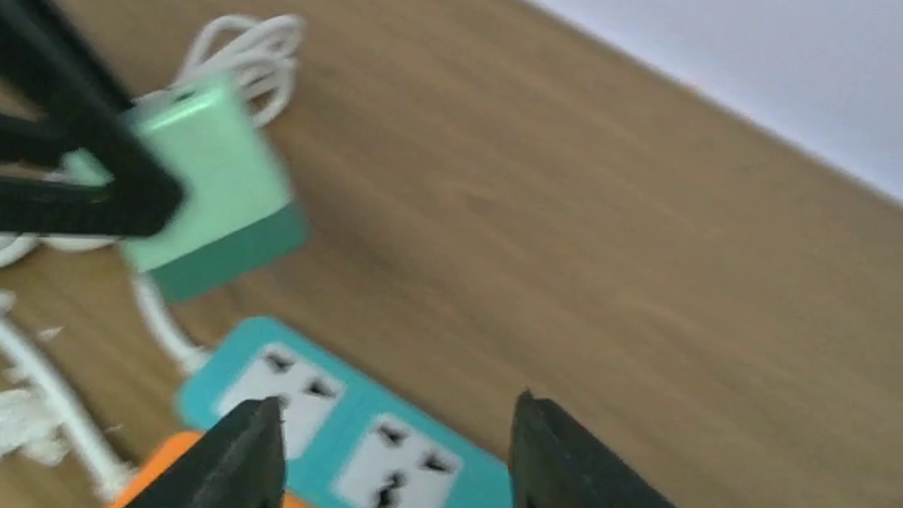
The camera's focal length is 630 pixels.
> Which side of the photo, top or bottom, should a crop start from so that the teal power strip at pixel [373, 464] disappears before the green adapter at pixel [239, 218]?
Bottom.
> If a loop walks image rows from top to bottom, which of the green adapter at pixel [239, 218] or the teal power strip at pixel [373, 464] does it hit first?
The green adapter.
